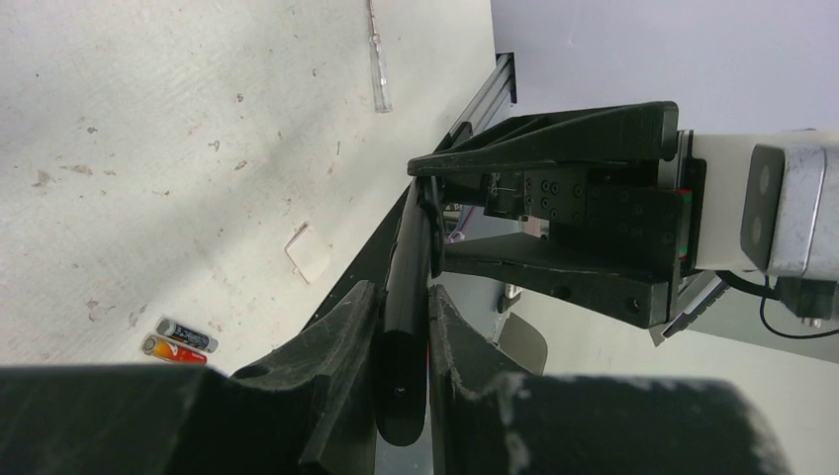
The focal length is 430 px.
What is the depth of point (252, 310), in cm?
32.8
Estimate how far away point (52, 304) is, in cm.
21.1
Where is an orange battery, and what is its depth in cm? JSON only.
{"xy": [161, 348], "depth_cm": 25.7}
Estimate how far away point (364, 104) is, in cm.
40.8
